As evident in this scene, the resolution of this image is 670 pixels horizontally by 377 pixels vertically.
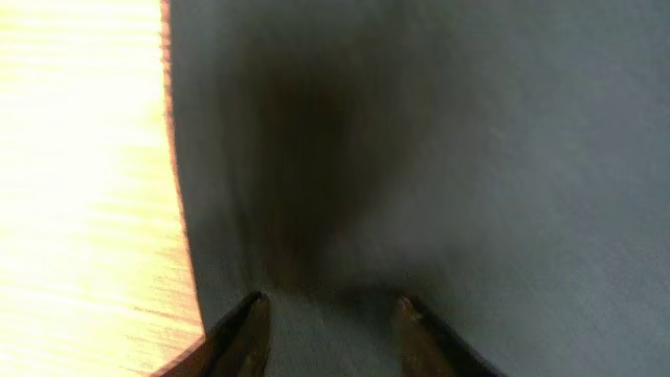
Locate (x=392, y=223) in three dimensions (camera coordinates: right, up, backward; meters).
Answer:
(0.017, -0.010, -0.103)

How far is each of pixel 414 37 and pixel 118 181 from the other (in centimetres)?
10.6

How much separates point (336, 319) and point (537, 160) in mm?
77

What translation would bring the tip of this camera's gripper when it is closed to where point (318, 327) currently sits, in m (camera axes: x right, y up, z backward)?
(-0.005, -0.012, -0.017)

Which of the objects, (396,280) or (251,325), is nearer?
(251,325)

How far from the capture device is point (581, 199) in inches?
3.68

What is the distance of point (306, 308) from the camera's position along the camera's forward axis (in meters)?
0.111

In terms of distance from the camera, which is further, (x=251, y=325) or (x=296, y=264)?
(x=296, y=264)

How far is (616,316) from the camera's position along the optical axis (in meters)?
0.096

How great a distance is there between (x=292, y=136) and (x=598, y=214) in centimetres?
8.9

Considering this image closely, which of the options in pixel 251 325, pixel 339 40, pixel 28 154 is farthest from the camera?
pixel 28 154

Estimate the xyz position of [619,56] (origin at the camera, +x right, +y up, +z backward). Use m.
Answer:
(0.073, 0.034, -0.087)

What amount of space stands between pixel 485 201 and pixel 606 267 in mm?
38

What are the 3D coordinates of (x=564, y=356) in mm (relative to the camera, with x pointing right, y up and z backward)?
(68, -50, -101)

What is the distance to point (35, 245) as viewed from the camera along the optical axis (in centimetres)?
12.5

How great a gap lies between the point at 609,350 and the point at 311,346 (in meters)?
0.090

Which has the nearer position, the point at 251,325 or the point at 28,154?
the point at 251,325

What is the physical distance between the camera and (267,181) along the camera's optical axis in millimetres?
107

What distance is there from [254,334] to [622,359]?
105mm

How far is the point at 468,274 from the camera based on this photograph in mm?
101

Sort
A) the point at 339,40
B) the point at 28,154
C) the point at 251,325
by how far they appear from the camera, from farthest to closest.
the point at 28,154 > the point at 339,40 > the point at 251,325

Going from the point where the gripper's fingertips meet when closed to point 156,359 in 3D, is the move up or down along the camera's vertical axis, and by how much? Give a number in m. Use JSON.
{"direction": "down", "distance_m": 0.029}

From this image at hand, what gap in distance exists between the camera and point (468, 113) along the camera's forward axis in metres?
0.095

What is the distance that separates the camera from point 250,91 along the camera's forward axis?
0.340ft

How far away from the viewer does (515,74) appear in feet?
0.300

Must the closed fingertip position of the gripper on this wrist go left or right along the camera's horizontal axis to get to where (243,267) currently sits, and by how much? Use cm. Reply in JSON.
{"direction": "left", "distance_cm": 3.0}

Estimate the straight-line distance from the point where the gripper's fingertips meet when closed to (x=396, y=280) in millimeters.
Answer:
23
